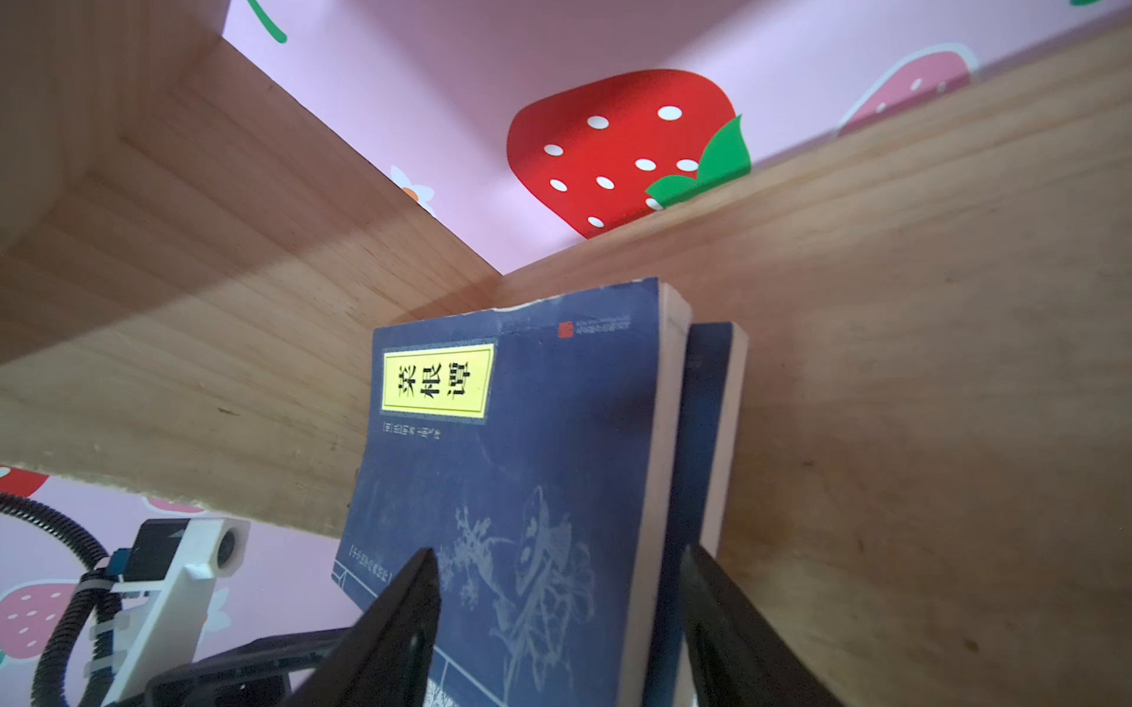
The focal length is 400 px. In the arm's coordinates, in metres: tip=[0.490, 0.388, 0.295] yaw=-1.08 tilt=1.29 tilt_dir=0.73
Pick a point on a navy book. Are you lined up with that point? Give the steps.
Navy book: pixel (713, 362)
Spot straight below the gripper: (610, 591)
Error right in the image ≈ 0.043 m
Error up in the image ≈ 0.052 m
Image right, in the arm's axes = (cos(yaw), sin(yaw)) = (cos(-1.08), sin(-1.08)) = (0.471, -0.882)
Image up, in the arm's axes = (-sin(yaw), cos(yaw)) = (0.882, 0.471)
Move = error right × image right + error up × image up = 0.043 × (0.471, -0.882) + 0.052 × (0.882, 0.471) = (0.066, -0.013) m
Goal = tip + move = (0.490, 0.388) + (0.066, -0.013) = (0.556, 0.375) m
Distance to move = √(0.066² + (-0.013)²) = 0.067 m
Lined up (within 0.02 m)? 0.067 ≥ 0.02, so no
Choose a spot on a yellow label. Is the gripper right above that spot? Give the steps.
Yellow label: pixel (438, 381)
Spot straight below the gripper: (610, 591)
Error right in the image ≈ -0.074 m
Error up in the image ≈ 0.088 m
Image right, in the arm's axes = (cos(yaw), sin(yaw)) = (cos(-1.08), sin(-1.08)) = (0.471, -0.882)
Image up, in the arm's axes = (-sin(yaw), cos(yaw)) = (0.882, 0.471)
Move = error right × image right + error up × image up = -0.074 × (0.471, -0.882) + 0.088 × (0.882, 0.471) = (0.043, 0.107) m
Goal = tip + move = (0.490, 0.388) + (0.043, 0.107) = (0.533, 0.495) m
Distance to move = √(0.043² + 0.107²) = 0.115 m
Lined up (within 0.02 m)? 0.115 ≥ 0.02, so no
